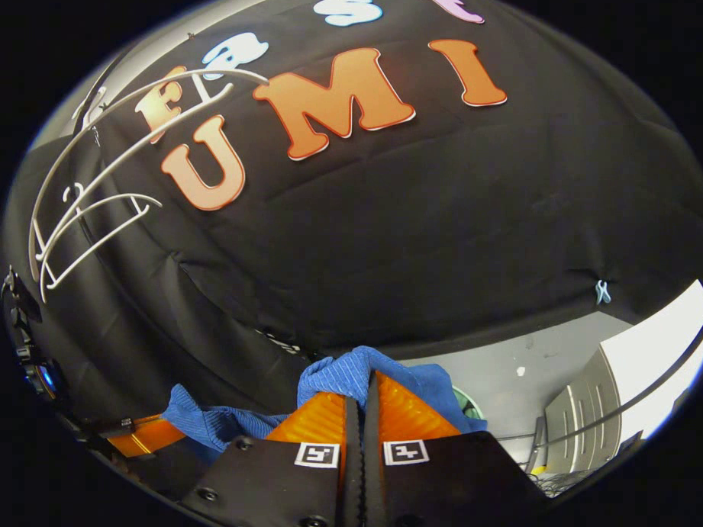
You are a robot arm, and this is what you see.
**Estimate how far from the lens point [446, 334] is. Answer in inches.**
Looks like 41.0 in.

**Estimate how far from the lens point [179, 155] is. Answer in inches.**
Looks like 23.4 in.

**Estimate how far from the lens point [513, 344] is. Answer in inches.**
Looks like 40.2 in.

